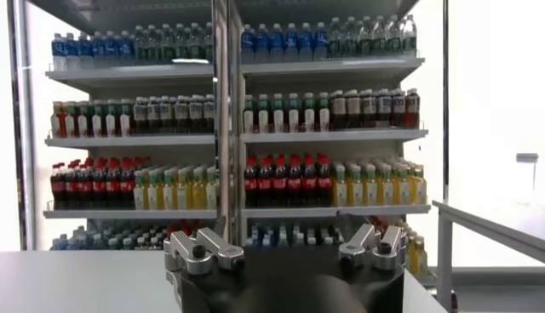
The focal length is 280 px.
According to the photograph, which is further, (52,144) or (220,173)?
(52,144)

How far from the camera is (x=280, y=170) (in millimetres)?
1349

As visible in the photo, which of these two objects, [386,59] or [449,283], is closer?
[449,283]

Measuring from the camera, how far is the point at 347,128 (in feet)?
4.484

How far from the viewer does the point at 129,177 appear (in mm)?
1381

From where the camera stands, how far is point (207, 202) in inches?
53.66

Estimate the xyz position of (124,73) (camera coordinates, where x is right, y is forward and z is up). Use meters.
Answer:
(-0.738, 1.371, 0.422)

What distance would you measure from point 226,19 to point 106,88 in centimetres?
93.2

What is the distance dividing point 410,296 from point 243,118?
1.083 m

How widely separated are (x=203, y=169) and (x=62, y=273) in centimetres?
87.0

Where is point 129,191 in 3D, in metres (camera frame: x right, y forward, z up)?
(-0.717, 1.381, -0.157)

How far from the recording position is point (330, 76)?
150.9 cm

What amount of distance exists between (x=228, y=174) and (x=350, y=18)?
94.8 centimetres

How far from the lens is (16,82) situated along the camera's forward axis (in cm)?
127.8

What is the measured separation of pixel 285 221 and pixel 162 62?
3.439ft

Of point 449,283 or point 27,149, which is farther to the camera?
point 27,149

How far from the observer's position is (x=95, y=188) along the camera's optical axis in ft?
4.505

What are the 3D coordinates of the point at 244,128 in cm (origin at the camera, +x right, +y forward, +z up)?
(-15.1, 137.2, 15.1)

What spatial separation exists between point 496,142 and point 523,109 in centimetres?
26.8

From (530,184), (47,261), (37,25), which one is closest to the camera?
(47,261)

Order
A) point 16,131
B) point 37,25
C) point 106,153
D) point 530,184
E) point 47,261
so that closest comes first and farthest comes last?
point 47,261 < point 530,184 < point 16,131 < point 106,153 < point 37,25

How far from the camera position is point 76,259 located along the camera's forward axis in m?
0.603

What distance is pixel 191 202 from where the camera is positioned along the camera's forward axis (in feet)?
4.496
